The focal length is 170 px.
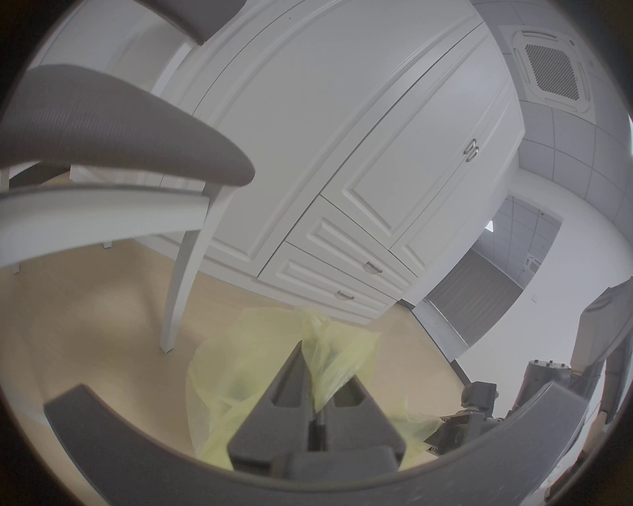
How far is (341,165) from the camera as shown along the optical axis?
1.499 feet

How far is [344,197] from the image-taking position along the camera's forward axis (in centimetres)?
51.0

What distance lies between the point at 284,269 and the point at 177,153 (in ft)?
1.78

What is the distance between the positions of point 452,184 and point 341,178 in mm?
539

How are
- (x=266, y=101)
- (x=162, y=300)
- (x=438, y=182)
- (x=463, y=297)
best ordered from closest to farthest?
(x=266, y=101), (x=162, y=300), (x=438, y=182), (x=463, y=297)

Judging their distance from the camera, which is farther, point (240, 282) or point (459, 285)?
point (459, 285)

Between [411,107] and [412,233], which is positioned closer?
[411,107]

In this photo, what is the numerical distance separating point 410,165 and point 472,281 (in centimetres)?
655.1

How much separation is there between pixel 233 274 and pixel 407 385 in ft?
3.51

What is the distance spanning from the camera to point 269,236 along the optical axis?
522mm

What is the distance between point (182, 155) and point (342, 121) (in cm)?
44.9

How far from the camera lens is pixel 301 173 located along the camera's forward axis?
1.443 feet

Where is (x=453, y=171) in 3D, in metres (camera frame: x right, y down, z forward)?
(0.574, -0.345, 0.553)

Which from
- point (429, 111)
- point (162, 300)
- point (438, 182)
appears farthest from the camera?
point (438, 182)

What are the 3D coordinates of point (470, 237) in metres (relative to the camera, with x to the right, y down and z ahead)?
(2.113, -0.220, 1.845)

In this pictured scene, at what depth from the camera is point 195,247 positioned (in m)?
0.18

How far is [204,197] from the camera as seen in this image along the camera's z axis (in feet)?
0.50

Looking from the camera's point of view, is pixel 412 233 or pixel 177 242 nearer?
pixel 177 242

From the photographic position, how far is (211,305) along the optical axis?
46.6 centimetres

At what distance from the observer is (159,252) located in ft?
1.47

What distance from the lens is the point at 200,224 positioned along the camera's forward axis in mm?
165

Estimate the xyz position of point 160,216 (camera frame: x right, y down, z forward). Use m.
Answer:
(-0.134, -0.032, 0.113)

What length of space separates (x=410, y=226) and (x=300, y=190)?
483 millimetres
